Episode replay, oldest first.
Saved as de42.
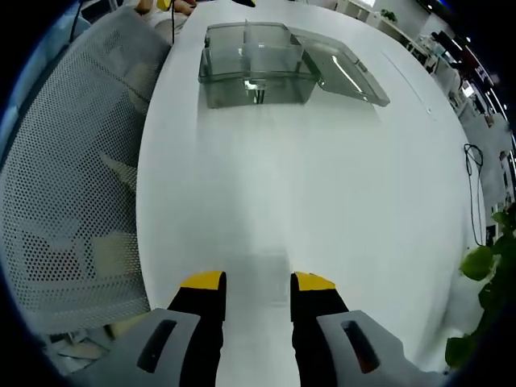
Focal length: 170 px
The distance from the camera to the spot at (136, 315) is 9.9cm.
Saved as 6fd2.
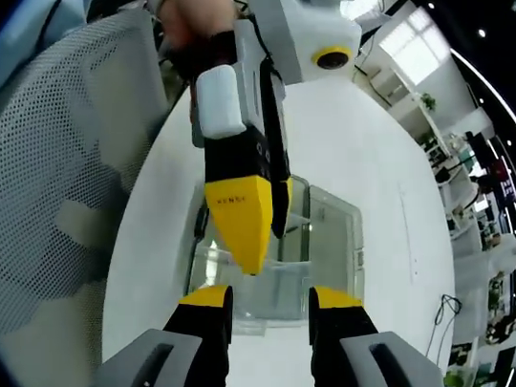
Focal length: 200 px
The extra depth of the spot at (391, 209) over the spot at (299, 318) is 23.8cm.
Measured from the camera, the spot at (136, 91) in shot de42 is 18.2cm away.
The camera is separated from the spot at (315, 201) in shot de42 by 14.6cm.
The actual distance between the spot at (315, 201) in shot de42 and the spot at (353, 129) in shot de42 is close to 10.8cm.
